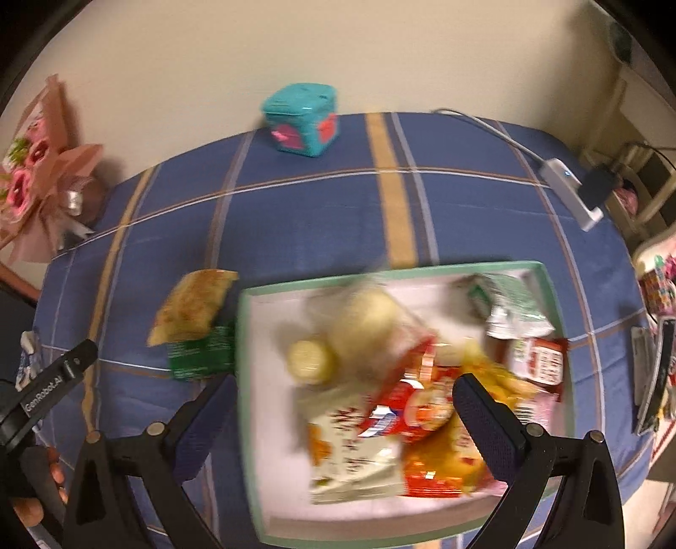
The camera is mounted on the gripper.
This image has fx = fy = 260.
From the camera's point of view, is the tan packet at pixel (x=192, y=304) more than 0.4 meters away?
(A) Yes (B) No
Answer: (B)
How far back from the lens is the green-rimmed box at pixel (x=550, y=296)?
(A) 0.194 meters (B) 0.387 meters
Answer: (A)
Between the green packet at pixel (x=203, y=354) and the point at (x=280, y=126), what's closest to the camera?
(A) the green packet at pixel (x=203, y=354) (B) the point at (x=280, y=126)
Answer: (A)
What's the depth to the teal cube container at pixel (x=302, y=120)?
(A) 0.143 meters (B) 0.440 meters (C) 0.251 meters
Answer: (C)
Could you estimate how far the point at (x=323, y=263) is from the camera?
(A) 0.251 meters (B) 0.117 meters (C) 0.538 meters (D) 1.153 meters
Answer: (A)
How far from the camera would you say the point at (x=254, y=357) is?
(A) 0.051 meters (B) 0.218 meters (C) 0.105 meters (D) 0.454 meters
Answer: (B)
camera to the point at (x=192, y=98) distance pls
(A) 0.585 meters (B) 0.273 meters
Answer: (B)
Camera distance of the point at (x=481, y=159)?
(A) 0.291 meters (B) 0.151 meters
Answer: (A)
